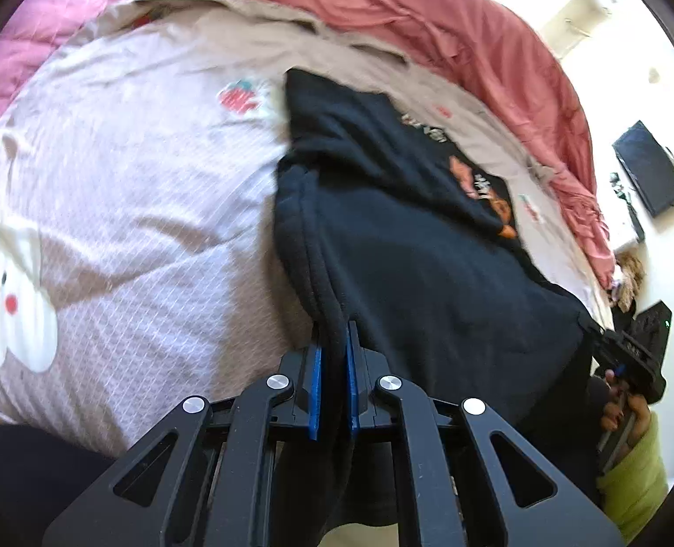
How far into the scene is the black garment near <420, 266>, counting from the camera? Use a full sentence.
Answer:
The camera sees the black garment near <420, 266> at a depth of 20.3 cm.
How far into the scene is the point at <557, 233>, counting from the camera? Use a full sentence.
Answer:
The camera sees the point at <557, 233> at a depth of 53.9 cm.
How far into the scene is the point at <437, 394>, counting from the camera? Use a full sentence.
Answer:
The camera sees the point at <437, 394> at a depth of 16.9 cm.
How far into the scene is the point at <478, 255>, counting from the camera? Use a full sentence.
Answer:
The camera sees the point at <478, 255> at a depth of 26.8 cm.
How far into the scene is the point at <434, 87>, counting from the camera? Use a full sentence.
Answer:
The camera sees the point at <434, 87> at a depth of 50.9 cm.
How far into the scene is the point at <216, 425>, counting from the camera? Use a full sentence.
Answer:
The camera sees the point at <216, 425> at a depth of 6.3 cm.
